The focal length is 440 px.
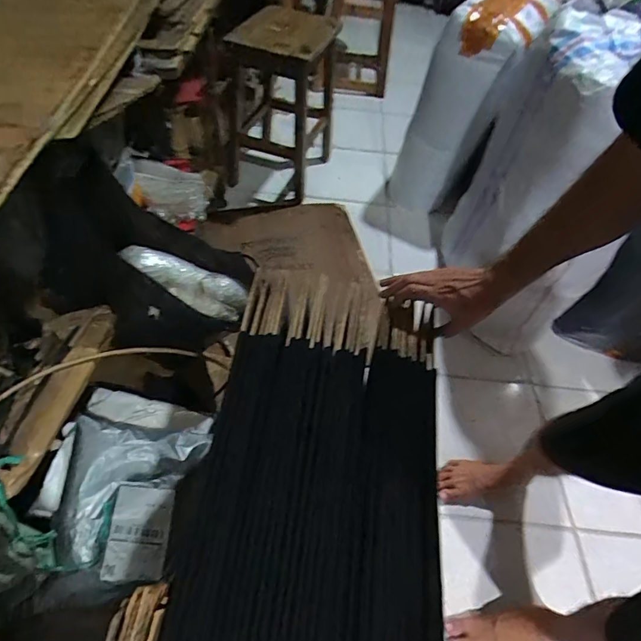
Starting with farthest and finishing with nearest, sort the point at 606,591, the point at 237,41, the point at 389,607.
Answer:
the point at 237,41 → the point at 606,591 → the point at 389,607

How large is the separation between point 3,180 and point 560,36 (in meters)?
1.274

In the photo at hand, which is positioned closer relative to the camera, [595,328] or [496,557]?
[496,557]

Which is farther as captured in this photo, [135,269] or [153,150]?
[153,150]

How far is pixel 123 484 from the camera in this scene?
2.570ft

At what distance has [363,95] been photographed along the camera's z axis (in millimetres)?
2524

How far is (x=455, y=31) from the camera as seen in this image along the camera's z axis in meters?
1.369

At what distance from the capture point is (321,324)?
2.099 feet

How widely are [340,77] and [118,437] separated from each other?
2.502 m

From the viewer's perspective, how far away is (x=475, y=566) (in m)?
1.016

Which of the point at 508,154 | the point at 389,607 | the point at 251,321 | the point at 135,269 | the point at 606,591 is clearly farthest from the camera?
the point at 508,154

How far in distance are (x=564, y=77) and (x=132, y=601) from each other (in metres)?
1.273

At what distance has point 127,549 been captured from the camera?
0.755 metres

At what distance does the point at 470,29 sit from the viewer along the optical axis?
1.356 m

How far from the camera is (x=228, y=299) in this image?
88.7cm

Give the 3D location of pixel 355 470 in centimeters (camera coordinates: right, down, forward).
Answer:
(4.1, 17.9, 52.7)

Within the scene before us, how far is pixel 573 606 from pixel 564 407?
52.7 centimetres

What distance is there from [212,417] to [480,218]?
0.998 metres

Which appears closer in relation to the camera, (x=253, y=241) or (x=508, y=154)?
(x=508, y=154)

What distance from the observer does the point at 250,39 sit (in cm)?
141.4

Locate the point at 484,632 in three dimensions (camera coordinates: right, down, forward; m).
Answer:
(0.331, 0.633, 0.905)

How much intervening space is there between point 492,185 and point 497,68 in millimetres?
400

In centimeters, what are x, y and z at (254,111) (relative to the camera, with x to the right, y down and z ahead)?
(-27.9, -87.2, 183.6)
